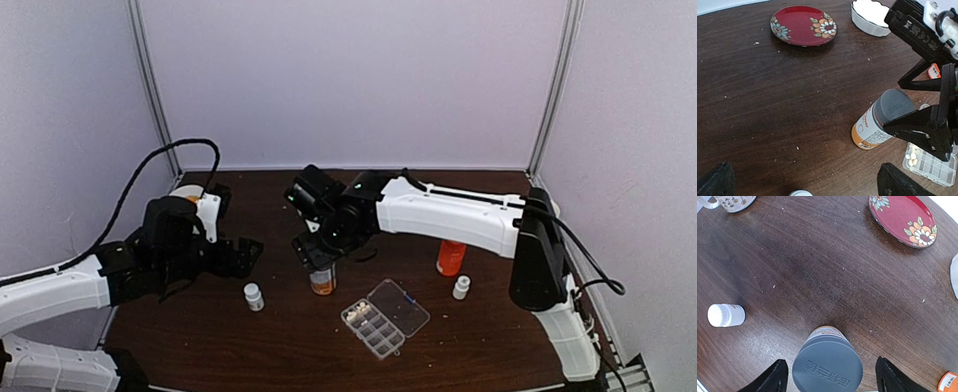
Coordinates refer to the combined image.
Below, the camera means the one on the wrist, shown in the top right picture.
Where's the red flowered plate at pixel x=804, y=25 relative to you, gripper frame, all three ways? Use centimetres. You'd move 0.7cm left, 4.3cm up and 37.1cm forward.
